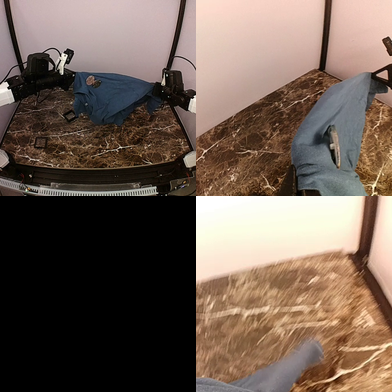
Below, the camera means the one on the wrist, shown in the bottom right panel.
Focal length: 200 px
Query: Is the point at (277, 310) or is the point at (290, 249) the farther one from the camera? Answer in a sentence.
Result: The point at (290, 249) is more distant.
Query: In this picture, how far from the camera is the point at (339, 252)? Answer in cm. Tell me briefly.
Result: Maybe 52.5 cm.
Query: whats closer to the camera the point at (335, 279) or the point at (385, 329)
Tell me briefly.
Result: the point at (385, 329)
Query: How do the point at (355, 216) and the point at (258, 342) compare, which is closer to the camera? Answer in a sentence.
Result: It's the point at (258, 342).
Query: Please estimate how far the point at (258, 342) lies from the point at (290, 249). Answer in cm. Tell me briefly.
Result: Approximately 25.5 cm.
Query: What is the distance between the point at (355, 216) and the point at (277, 310), measured point to point? Answer in cm. Tell me briefly.
Result: roughly 31.4 cm
Query: What is the Euclidean distance between the point at (335, 279) and the point at (339, 252)? Answer in cm. Tell me briefly.
Result: Somewhere around 10.5 cm.
